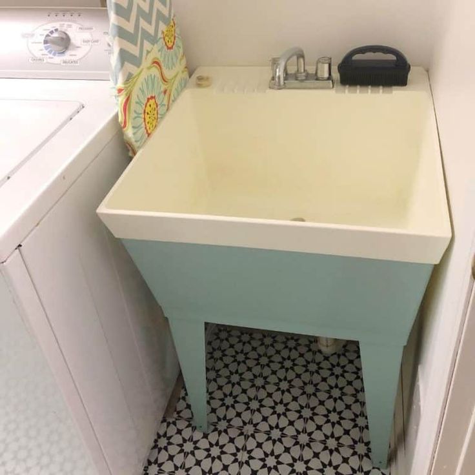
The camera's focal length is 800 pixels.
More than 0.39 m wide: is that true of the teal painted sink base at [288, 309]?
Yes.
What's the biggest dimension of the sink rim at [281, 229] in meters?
0.6 m.
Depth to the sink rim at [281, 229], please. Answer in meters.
1.4 m.
